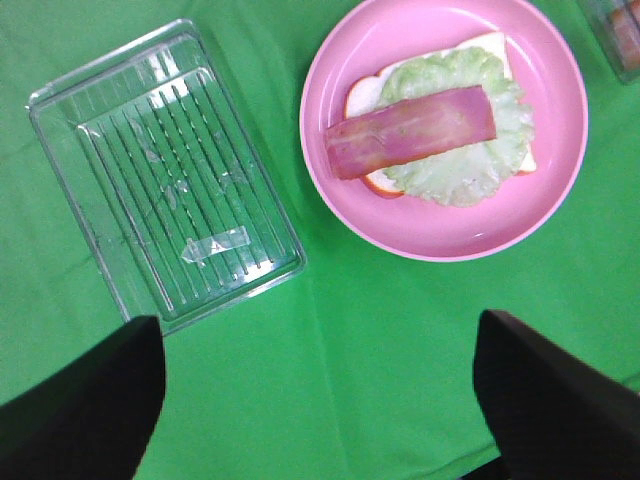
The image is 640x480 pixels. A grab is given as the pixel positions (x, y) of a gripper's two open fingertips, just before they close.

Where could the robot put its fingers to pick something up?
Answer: [[33, 88], [90, 118]]

